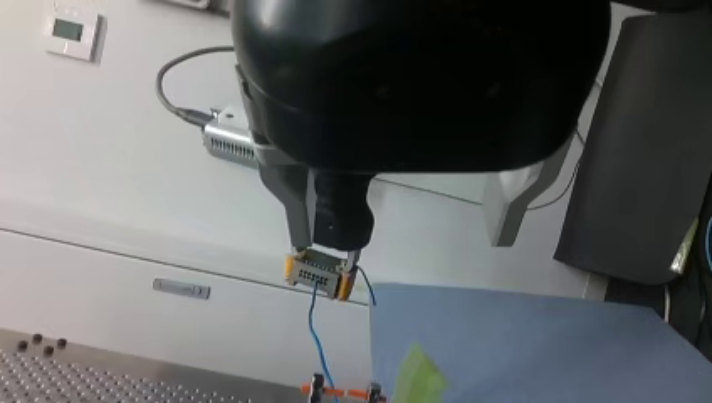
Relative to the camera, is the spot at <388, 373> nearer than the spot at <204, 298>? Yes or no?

yes

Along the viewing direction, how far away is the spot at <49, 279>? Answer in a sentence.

In this image, the depth of the spot at <49, 279> is roughly 107 centimetres.

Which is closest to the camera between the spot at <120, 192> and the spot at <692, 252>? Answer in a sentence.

The nearer to the camera, of the spot at <120, 192> and the spot at <692, 252>, is the spot at <692, 252>.

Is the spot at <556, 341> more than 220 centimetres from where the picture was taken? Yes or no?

no

